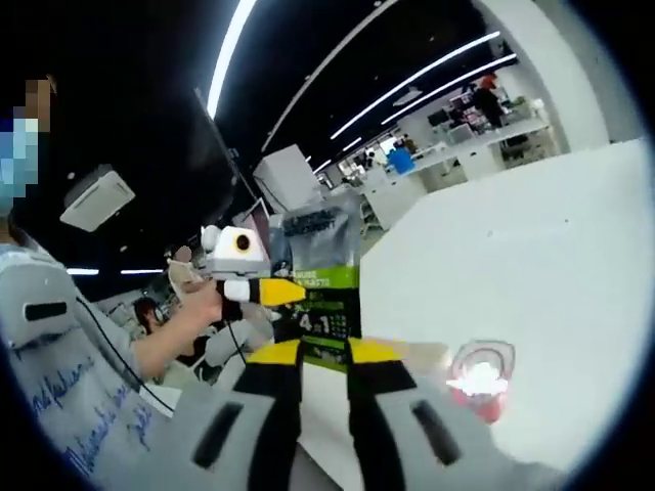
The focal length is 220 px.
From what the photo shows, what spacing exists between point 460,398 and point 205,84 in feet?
8.769

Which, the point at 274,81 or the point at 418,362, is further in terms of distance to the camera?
the point at 274,81

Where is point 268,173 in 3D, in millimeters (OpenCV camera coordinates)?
(-1277, -1601, 4541)

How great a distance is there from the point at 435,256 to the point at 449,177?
3.666 meters

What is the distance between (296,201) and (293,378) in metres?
4.653

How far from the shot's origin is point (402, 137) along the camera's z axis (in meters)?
4.910

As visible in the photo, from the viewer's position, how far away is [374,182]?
3122 mm

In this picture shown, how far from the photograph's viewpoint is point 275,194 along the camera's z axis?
4.683 metres

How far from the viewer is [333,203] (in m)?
0.186

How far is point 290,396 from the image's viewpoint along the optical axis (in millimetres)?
61

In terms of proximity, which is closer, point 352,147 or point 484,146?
point 484,146

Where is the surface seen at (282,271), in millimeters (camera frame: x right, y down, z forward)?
(-45, 28, 222)

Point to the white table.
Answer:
(532, 256)

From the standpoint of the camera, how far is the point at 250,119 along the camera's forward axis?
2973mm

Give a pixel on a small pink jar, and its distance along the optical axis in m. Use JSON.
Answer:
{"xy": [479, 377], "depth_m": 0.178}

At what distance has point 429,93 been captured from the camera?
386.9cm

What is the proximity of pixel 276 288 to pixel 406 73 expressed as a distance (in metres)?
5.011

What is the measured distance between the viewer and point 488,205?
1.790ft

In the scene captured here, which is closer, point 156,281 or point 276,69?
point 276,69
